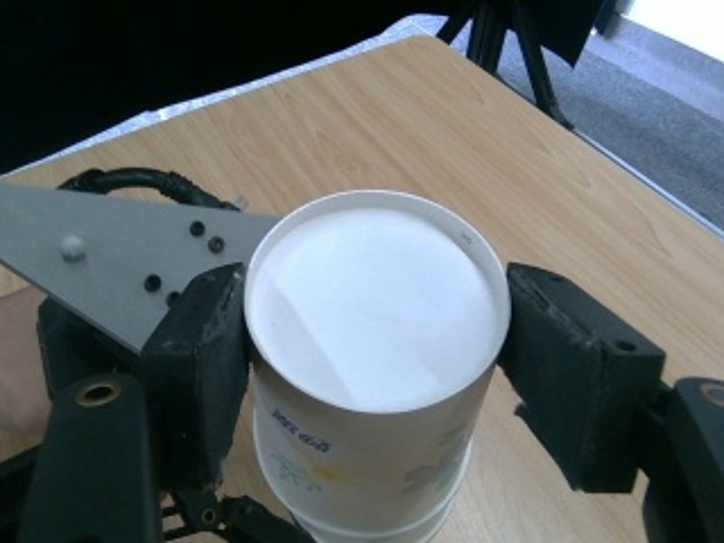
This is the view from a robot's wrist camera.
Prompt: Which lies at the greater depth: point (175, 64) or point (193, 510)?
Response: point (175, 64)

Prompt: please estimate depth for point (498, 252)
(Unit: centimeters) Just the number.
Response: 38.8

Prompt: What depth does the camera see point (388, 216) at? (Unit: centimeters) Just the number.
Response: 11.0

